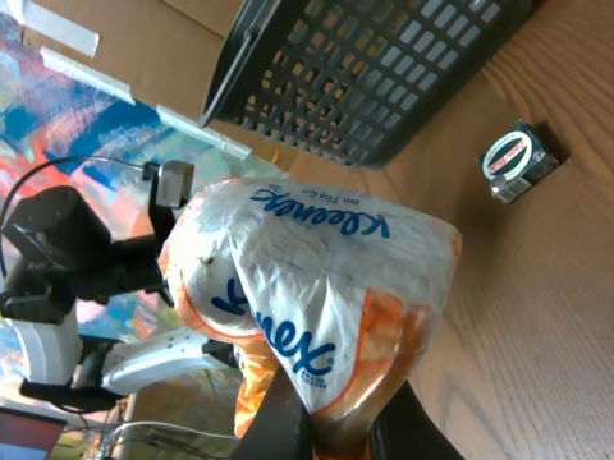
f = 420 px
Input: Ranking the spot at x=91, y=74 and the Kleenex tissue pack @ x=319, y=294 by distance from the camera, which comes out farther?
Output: The spot at x=91, y=74
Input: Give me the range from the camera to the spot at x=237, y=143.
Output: Roughly 0.996 m
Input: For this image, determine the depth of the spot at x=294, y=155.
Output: Roughly 1.016 m
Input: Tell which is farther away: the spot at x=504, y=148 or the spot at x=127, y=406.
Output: The spot at x=127, y=406
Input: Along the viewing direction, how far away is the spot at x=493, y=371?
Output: Roughly 0.370 m
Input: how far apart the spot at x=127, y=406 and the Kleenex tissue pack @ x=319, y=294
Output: Roughly 1.600 m
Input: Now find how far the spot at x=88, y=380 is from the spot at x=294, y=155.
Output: Roughly 0.638 m
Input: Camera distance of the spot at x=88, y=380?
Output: Roughly 0.605 m
